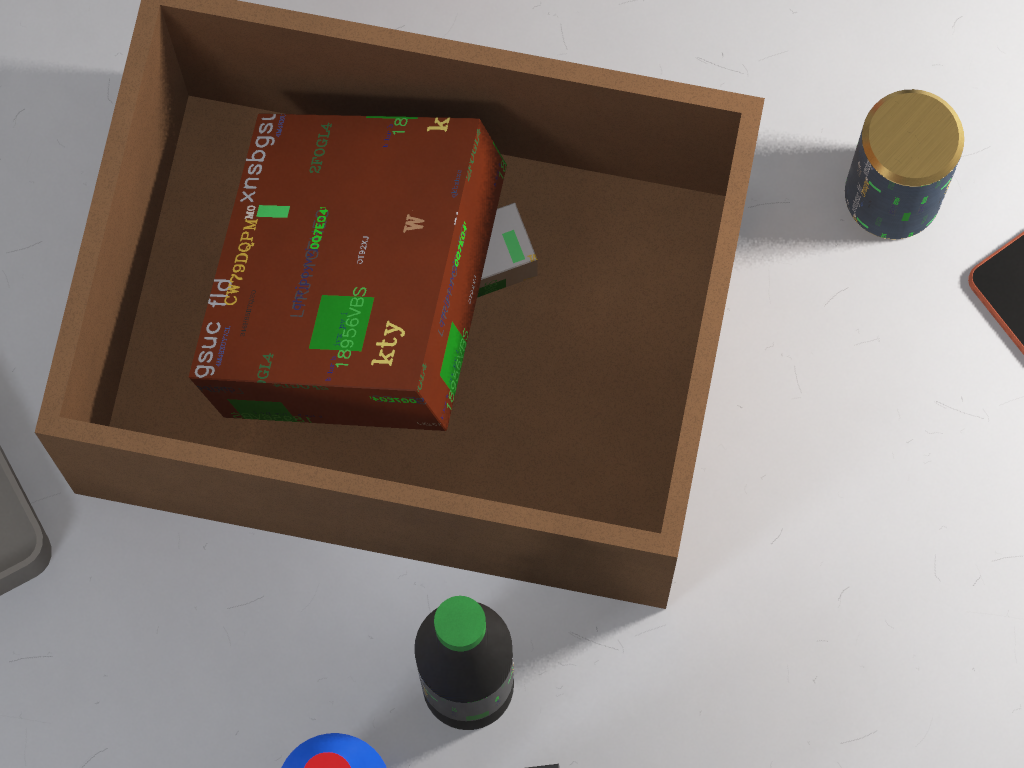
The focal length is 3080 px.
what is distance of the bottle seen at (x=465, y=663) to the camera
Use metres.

1.84 metres.

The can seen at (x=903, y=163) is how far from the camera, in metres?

Estimated at 1.98 metres.

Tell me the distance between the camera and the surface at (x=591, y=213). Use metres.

It's about 2.09 metres away.

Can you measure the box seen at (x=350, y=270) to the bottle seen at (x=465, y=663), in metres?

Estimated: 0.28 metres.

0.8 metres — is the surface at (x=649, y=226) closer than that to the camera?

no

